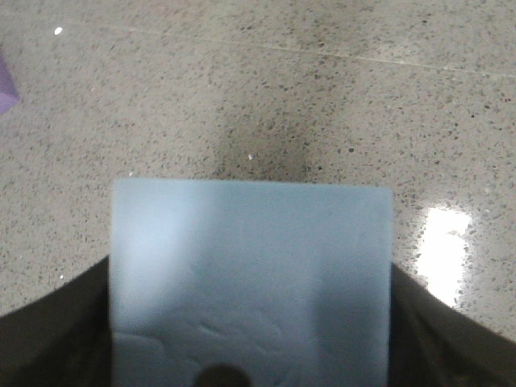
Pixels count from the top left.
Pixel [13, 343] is 202 millimetres above the floor.
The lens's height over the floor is 257 millimetres.
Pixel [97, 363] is 183 millimetres above the floor.
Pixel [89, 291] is 185 millimetres above the floor.
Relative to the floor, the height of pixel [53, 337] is 198 millimetres.
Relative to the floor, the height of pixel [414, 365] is 169 millimetres.
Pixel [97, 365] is 183 millimetres above the floor.
